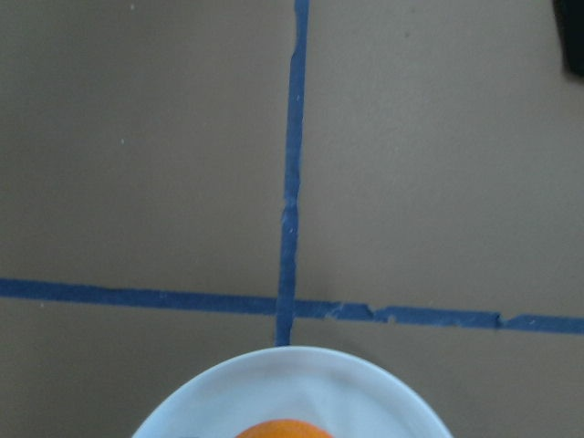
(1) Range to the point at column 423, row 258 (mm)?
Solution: 254 mm
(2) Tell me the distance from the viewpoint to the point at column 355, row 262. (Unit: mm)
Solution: 250 mm
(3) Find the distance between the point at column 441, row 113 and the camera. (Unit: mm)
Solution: 280 mm
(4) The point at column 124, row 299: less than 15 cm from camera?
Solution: Nope
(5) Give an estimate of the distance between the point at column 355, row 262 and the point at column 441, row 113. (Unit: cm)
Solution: 11.7 cm
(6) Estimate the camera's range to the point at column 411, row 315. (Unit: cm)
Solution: 24.5 cm
